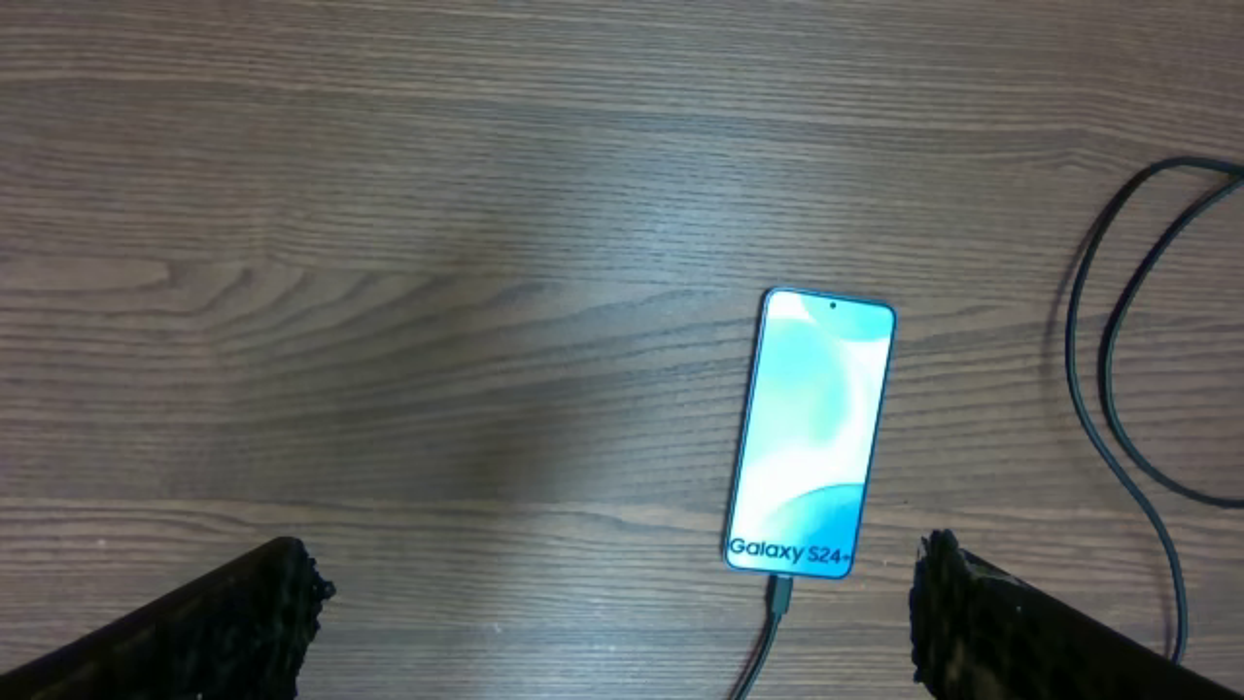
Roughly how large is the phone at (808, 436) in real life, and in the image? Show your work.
Physical size ≈ 15.7 cm
Endpoints: (786, 575), (832, 296)
Size in the image = √((832 − 786)² + (575 − 296)²) = 283 px
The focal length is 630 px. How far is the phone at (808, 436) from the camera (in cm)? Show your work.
Distance = focal length × physical size ÷ size in the image = 630 × 15.7 ÷ 283 = 35.0 cm
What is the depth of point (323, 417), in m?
0.330
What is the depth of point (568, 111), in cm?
32.7
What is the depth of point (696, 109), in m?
0.334
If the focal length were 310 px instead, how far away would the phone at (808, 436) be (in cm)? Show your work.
Distance = focal length × physical size ÷ size in the image = 310 × 15.7 ÷ 283 = 17.2 cm
